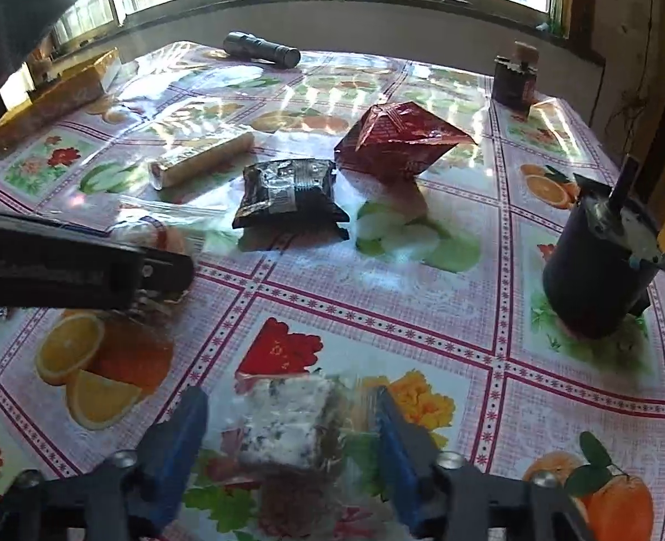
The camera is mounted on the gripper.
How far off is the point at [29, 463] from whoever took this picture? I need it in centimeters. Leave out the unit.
9.1
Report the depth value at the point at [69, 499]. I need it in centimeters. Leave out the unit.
4.6
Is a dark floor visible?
No
